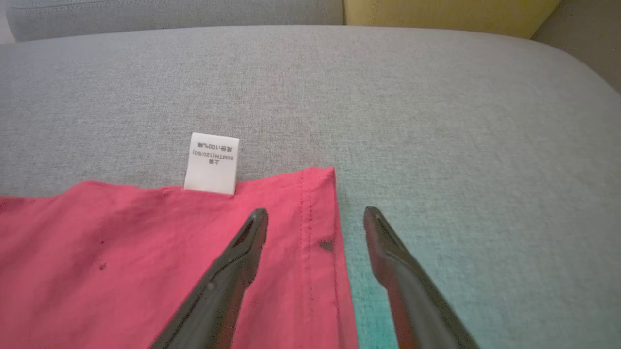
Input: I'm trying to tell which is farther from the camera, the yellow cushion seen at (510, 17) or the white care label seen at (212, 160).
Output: The yellow cushion
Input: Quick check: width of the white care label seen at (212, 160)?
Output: 2.9 cm
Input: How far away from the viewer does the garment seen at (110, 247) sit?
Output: 12.5 cm
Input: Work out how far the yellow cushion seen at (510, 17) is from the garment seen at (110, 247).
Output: 53.0 cm
